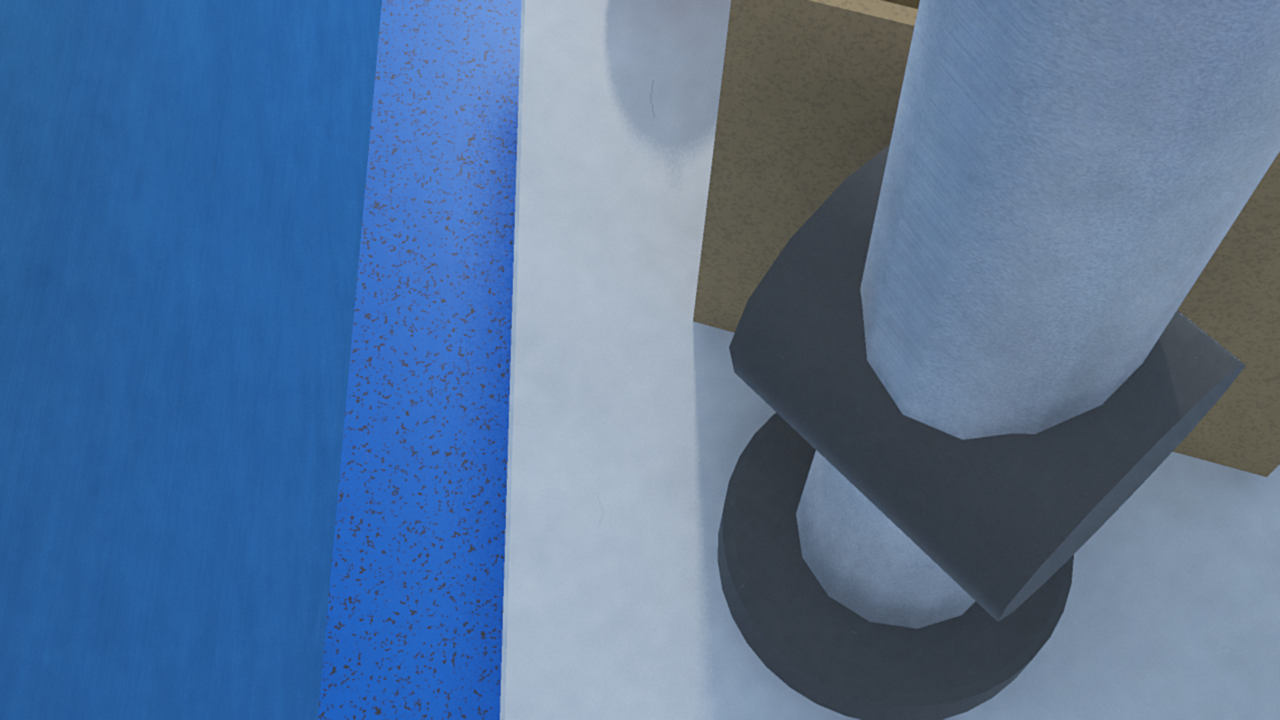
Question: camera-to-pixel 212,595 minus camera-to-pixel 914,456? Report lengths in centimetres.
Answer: Pixel 212,595 is farther by 49.6 centimetres.

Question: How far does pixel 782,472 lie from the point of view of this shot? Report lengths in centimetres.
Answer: It's about 59.5 centimetres away.

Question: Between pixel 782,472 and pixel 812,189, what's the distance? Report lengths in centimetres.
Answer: It's about 11.7 centimetres.

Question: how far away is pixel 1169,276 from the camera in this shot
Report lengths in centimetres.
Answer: About 33.3 centimetres.

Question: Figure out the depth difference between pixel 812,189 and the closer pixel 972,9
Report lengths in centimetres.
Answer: About 28.1 centimetres further away.

